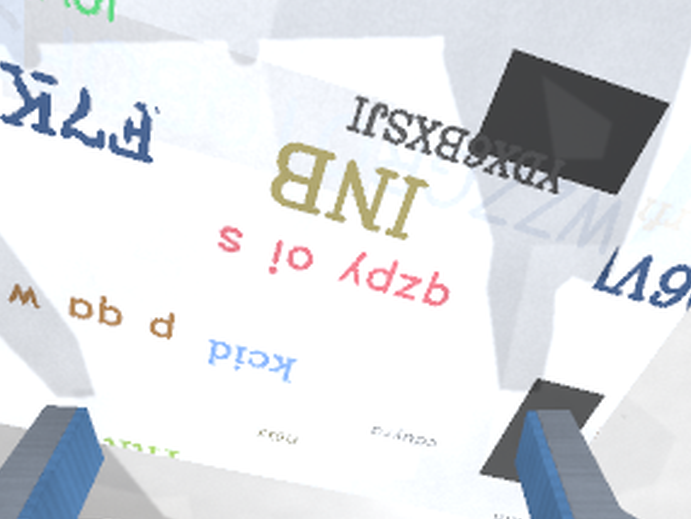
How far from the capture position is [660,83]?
0.113 m

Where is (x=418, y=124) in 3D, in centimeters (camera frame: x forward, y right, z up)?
(11.6, 1.3, 2.3)

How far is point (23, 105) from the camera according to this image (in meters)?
0.114

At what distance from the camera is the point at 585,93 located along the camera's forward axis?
11.4cm

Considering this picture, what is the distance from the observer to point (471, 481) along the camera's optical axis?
158 mm

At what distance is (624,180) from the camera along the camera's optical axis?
0.121 metres

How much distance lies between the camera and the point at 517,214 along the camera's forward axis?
124 millimetres

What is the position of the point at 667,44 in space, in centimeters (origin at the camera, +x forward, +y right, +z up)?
(11.0, 5.5, 3.5)

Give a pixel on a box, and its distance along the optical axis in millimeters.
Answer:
(200, 93), 114 millimeters

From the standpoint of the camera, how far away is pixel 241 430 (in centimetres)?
14.9

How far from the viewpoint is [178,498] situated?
19.7cm
